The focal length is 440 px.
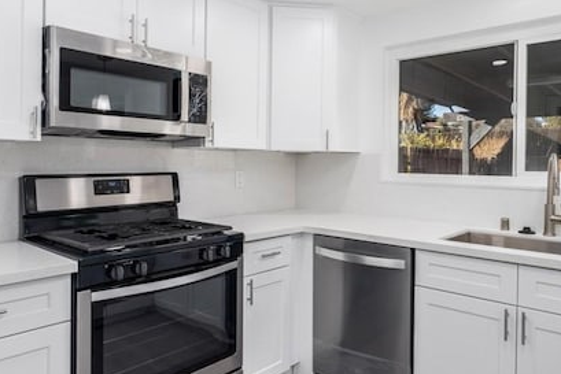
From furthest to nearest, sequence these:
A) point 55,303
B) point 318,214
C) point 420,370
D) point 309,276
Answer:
point 318,214
point 309,276
point 420,370
point 55,303

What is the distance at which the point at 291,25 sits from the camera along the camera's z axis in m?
2.77

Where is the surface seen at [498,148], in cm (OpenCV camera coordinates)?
(131, -23, 255)

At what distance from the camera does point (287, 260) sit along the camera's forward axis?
99.6 inches

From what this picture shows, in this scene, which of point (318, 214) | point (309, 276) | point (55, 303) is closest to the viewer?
point (55, 303)

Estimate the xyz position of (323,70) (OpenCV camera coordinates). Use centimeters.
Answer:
(28, -75, 281)

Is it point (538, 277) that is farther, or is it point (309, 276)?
point (309, 276)

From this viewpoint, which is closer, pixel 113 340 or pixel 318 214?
pixel 113 340

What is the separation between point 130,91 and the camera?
6.83 ft

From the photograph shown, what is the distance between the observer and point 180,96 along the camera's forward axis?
224 cm

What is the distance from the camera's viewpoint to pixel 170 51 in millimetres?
2267

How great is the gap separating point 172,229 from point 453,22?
2025mm

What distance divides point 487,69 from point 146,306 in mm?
2279

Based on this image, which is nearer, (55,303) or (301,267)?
(55,303)

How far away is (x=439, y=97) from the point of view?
282 cm

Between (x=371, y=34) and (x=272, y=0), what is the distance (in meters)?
0.75

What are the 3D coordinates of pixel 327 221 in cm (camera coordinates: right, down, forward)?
(30, 21, 275)

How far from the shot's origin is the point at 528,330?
5.86 feet

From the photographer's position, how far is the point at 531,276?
1.77 meters

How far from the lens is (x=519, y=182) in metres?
2.44

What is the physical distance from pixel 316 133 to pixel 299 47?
1.83 ft

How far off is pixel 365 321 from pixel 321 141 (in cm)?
113

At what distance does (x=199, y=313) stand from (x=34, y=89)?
3.81 feet
